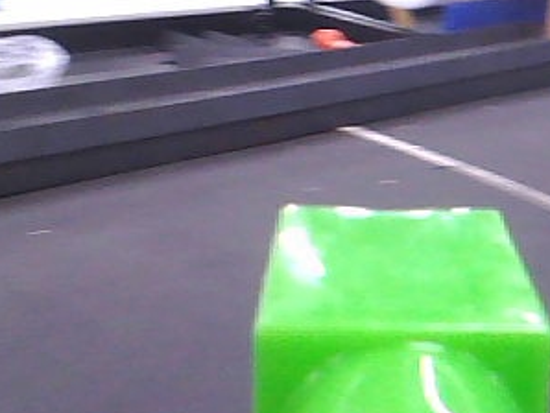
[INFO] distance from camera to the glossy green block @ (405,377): 9 cm
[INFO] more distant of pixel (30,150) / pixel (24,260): pixel (30,150)
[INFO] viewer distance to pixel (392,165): 113 cm
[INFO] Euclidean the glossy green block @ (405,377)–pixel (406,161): 106 cm
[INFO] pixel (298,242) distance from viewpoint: 12 cm
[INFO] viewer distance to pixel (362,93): 126 cm
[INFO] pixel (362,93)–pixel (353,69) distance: 26 cm
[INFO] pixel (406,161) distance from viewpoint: 114 cm
